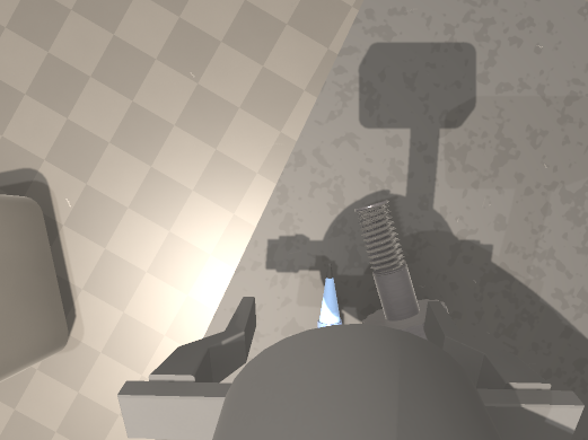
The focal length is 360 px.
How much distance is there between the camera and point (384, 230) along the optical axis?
0.192 metres

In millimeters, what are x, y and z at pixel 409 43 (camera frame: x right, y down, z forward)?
(71, -107, 221)

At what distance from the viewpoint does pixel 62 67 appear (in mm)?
234

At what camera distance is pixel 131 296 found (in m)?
0.231

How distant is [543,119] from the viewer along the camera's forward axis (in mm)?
216

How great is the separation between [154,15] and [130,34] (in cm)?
1.8

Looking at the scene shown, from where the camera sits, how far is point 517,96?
217 millimetres

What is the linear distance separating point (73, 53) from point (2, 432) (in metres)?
0.239

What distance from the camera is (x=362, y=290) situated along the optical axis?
0.729 feet

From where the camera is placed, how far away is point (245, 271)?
22.7 centimetres

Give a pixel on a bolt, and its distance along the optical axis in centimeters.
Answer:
(391, 274), 18.8 centimeters

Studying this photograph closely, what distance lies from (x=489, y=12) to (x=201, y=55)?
0.177 metres

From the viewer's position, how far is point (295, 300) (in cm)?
22.5

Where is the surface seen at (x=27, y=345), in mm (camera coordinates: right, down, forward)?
(-142, 68, 202)

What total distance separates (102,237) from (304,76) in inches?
6.26
